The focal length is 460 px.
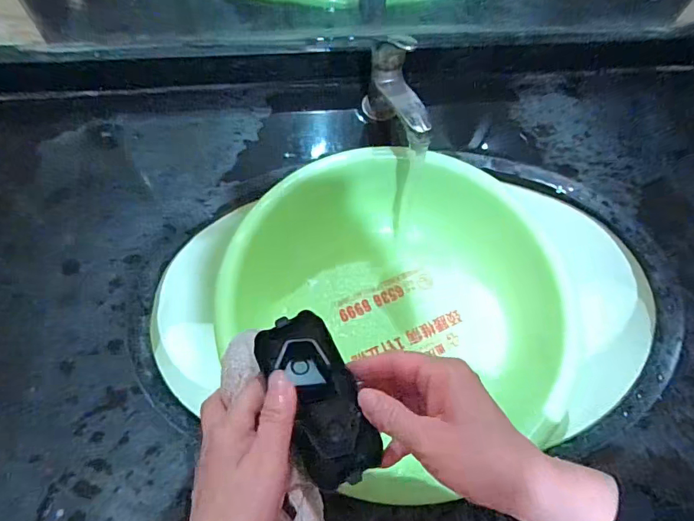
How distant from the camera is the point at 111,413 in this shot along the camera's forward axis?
38.7cm

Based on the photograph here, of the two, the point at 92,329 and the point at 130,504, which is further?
the point at 92,329

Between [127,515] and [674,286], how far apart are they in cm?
54.6

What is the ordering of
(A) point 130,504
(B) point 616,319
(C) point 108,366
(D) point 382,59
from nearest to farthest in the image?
(A) point 130,504 < (C) point 108,366 < (D) point 382,59 < (B) point 616,319

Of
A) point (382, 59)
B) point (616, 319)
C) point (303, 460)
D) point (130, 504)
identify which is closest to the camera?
point (303, 460)

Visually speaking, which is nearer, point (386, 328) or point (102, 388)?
point (102, 388)

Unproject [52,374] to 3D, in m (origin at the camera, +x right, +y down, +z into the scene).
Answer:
(-0.258, 0.099, 0.399)

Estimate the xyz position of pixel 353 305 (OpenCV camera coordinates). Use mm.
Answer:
(7, 53, 536)

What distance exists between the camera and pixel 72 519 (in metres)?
0.36

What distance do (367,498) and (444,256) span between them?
0.27m

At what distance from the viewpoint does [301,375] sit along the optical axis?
0.32 meters

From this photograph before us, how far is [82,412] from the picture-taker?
0.39 m

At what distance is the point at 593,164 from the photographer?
520mm

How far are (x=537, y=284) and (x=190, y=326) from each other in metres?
0.37

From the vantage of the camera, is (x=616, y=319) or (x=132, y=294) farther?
(x=616, y=319)

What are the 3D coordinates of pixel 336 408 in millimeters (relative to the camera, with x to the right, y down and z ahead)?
(-7, 101, 312)

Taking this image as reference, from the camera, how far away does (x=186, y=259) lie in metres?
0.49

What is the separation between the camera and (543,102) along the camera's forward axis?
1.806ft

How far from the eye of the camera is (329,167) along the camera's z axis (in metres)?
0.49

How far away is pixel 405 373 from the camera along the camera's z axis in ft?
0.96

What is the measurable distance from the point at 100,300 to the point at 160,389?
10.2 centimetres

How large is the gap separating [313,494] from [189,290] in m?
0.28

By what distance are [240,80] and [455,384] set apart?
413 millimetres
